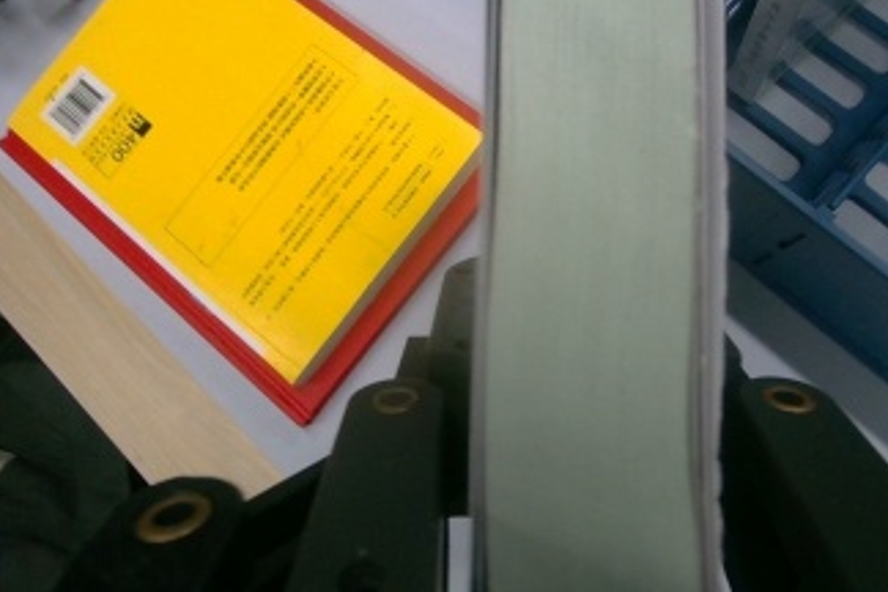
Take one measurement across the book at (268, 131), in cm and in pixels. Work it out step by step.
Real span ~ 17.2 cm
Edges: (148, 281), (354, 25)
Span in pixels = sqrt((354 - 148)**2 + (281 - 25)**2) = 329 px
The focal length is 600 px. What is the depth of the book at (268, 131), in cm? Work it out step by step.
Depth = focal length * real span / span in pixels = 600 * 17.2 / 329 = 31.4 cm
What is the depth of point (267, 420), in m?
0.301
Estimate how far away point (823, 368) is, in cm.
26.9
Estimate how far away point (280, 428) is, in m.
0.299
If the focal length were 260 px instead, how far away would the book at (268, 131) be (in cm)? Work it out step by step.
Depth = focal length * real span / span in pixels = 260 * 17.2 / 329 = 13.6 cm
